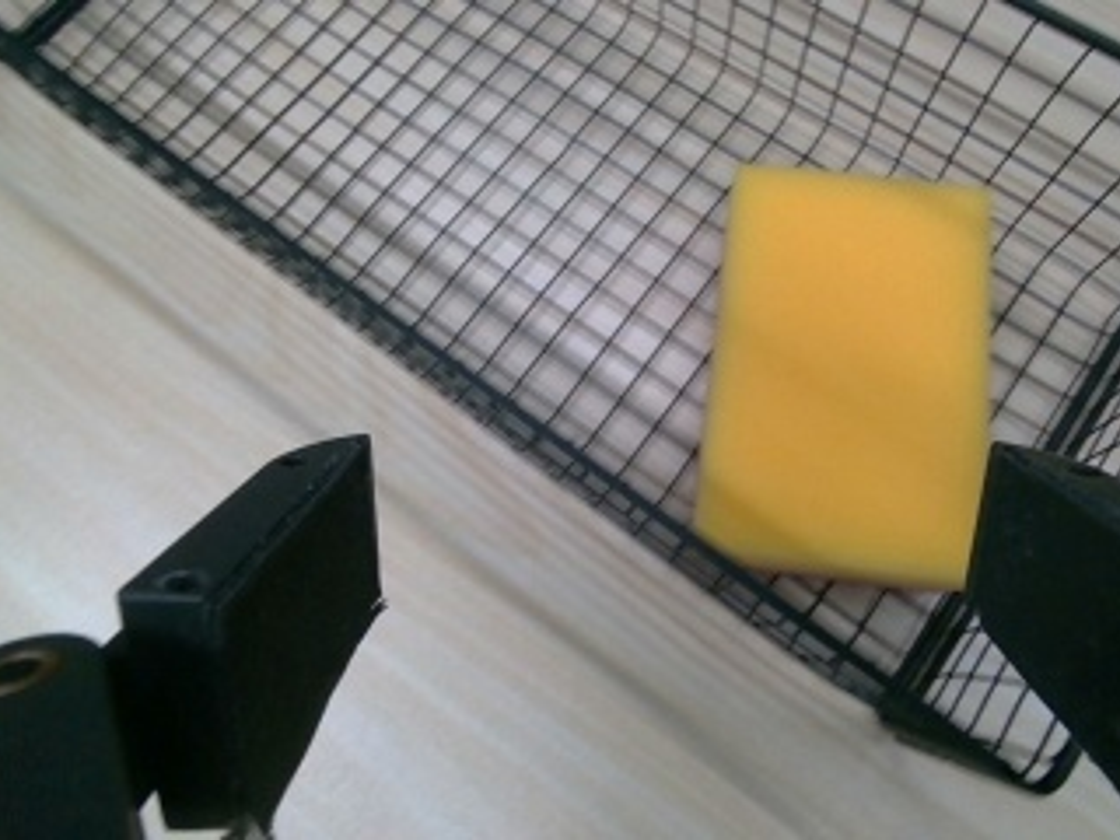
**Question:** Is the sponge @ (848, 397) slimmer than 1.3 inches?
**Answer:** no

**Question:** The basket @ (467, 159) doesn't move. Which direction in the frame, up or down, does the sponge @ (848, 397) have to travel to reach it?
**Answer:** up

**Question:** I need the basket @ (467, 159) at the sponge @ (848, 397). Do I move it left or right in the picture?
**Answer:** right

